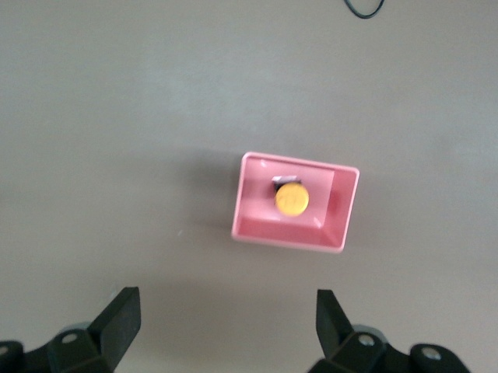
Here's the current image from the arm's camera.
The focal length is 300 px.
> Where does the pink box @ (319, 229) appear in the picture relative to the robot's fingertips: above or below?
above
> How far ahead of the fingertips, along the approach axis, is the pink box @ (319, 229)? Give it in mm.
278
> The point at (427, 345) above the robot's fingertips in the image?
no
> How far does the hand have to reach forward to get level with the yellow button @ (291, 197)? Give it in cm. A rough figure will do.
20
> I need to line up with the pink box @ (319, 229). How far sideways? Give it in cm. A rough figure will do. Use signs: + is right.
+11
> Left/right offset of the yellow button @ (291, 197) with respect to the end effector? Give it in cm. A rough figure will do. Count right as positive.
+6
